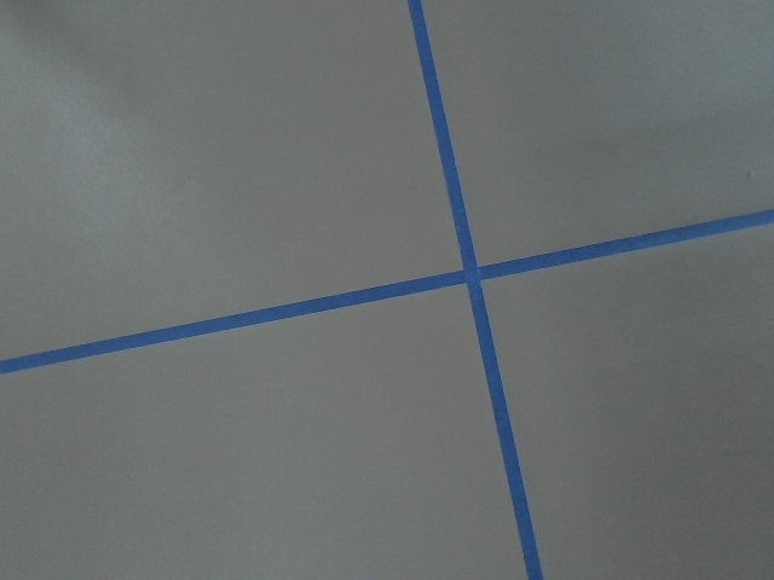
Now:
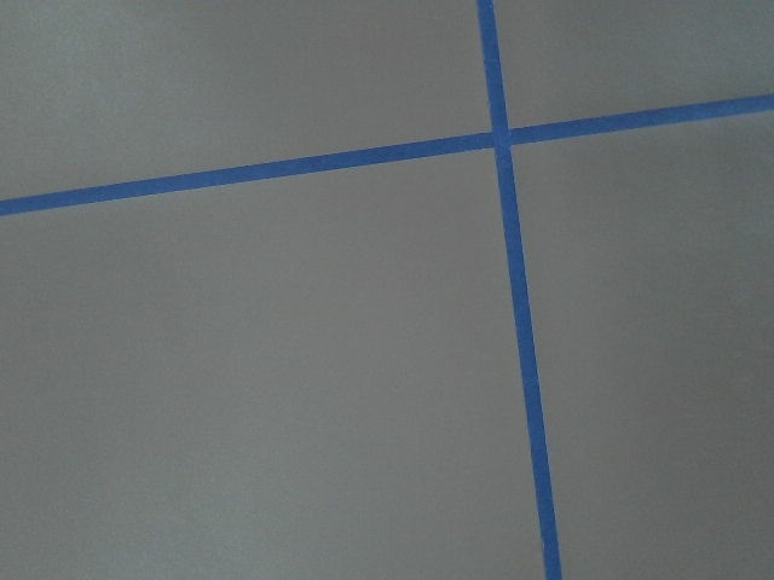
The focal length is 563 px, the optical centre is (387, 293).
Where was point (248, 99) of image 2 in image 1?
[254, 254]
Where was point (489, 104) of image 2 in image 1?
[459, 247]
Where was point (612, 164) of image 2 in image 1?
[569, 292]
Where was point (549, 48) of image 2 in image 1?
[506, 198]
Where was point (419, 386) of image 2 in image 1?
[416, 499]
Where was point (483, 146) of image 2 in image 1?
[456, 283]
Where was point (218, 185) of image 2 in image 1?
[231, 328]
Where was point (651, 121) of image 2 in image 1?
[598, 253]
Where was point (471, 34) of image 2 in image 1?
[439, 190]
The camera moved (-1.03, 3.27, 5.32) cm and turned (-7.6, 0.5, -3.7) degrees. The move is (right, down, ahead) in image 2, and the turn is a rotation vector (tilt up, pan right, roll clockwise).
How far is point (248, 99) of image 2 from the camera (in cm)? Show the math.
Same point in image 1: (254, 254)
Lens distortion: small
Corrected for the turn = (254, 254) rotated by (7.6, -0.5, 3.7) degrees = (251, 169)
Disparity in y = 169 - 99 = 70 px
Pixels from centre = 169 - 293 = -124 px
Depth = (focal length × move down - pixels from centre × move ahead) / disparity = (563 × 3.27 - (-124) × 5.32) / 70 = (1841.01 - (-659.68)) / 70 = 2500.69 / 70 = 35.7 cm
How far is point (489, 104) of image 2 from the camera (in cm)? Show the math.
Same point in image 1: (459, 247)
Lens distortion: small
Corrected for the turn = (459, 247) rotated by (7.6, -0.5, 3.7) degrees = (461, 175)
Disparity in y = 175 - 104 = 71 px
Pixels from centre = 175 - 293 = -118 px
Depth = (focal length × move down - pixels from centre × move ahead) / disparity = (563 × 3.27 - (-118) × 5.32) / 71 = (1841.01 - (-627.76)) / 71 = 2468.77 / 71 = 34.8 cm
